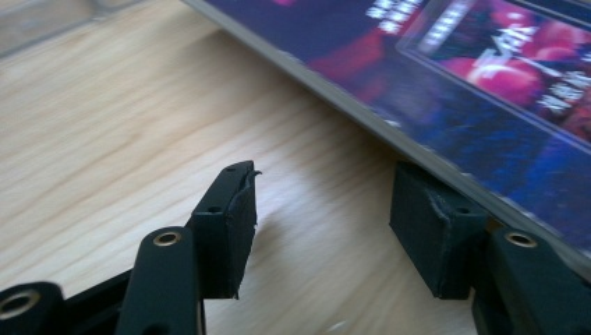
point-to-point distance the surface at <466, 211>–the surface at <298, 60>:
2.7 in
farther from viewpoint the surface at <492, 295> vs the surface at <257, 180>:
the surface at <257, 180>
the surface at <474, 18> distance to camera:
3.7 in
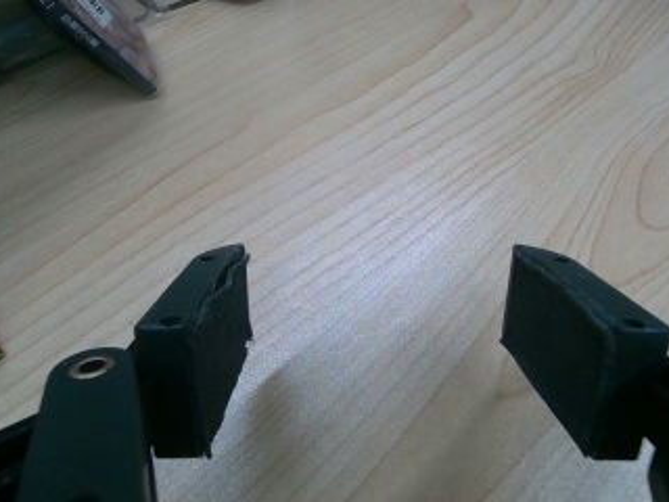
point-to-point distance the surface at <642, 147>–the surface at <260, 218>:
5.4 in
the surface at <325, 231> distance to camera:
5.6 in
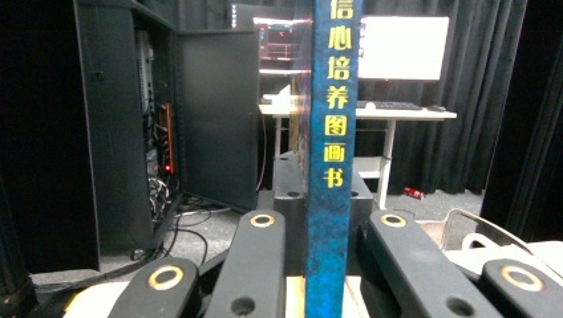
point-to-point distance the surface at <136, 86>–the surface at <527, 118>:
63.8 in
the surface at <469, 113> distance to camera:
85.6 in
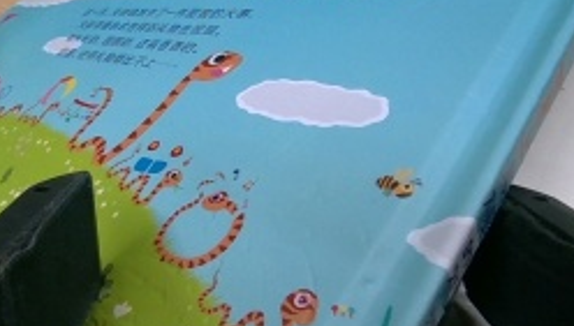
point-to-point distance the surface at <394, 126>–the surface at <188, 308>:
1.9 in
the surface at <288, 197> distance to camera:
3.5 in
